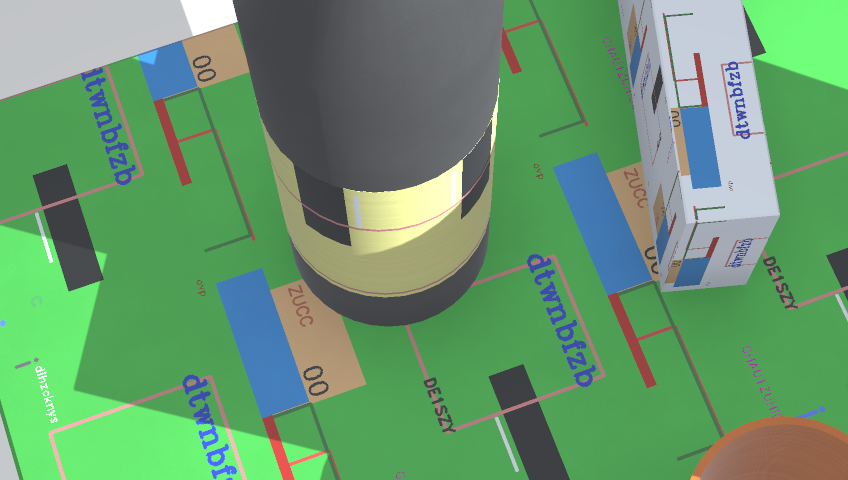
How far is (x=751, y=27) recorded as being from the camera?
801 mm

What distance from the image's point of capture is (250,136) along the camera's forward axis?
2.576 ft

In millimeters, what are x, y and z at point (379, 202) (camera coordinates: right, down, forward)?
(-16, -13, 616)

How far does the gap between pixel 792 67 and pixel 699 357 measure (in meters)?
0.15

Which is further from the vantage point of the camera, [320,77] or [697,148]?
[697,148]

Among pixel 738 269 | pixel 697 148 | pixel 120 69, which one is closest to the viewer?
pixel 697 148

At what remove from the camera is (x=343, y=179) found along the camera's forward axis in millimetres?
600

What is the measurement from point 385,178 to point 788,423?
6.73 inches

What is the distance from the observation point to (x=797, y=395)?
740mm

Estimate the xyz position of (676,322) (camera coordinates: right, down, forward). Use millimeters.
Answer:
(110, 36, 752)

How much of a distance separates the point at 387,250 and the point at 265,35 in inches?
5.85

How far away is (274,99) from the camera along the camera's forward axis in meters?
0.57

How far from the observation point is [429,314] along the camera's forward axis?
0.75 metres

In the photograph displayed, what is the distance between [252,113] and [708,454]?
11.09 inches

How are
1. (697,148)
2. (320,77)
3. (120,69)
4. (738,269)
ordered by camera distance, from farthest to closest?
(120,69) > (738,269) > (697,148) > (320,77)

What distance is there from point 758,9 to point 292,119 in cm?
31.5

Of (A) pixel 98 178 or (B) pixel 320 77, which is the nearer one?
(B) pixel 320 77

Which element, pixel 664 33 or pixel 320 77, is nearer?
pixel 320 77

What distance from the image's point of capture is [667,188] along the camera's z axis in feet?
2.34

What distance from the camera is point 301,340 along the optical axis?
751 millimetres

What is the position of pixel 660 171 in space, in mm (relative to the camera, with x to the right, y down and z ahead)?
(100, -29, 728)

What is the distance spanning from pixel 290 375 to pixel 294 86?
0.23 meters

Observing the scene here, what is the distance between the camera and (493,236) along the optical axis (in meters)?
0.77
